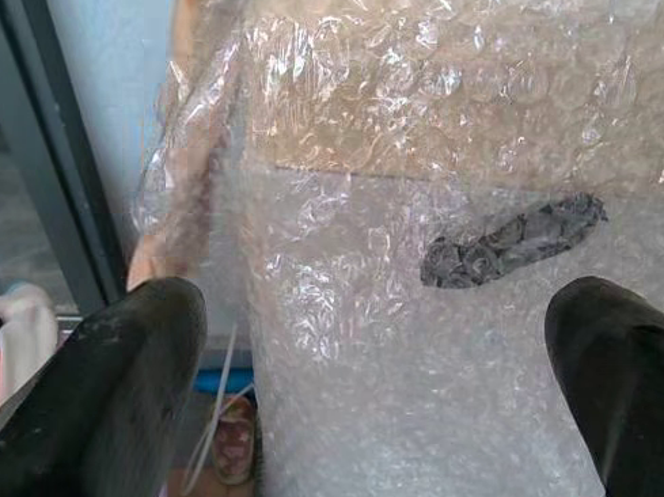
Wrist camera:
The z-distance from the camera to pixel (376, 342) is 19.3 centimetres.
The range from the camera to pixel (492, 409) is 20.0 centimetres.
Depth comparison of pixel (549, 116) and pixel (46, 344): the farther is pixel (46, 344).
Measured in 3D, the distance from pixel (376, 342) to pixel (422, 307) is 2.3 centimetres.
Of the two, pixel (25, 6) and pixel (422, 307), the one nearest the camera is pixel (422, 307).
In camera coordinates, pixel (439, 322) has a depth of 18.4 centimetres.
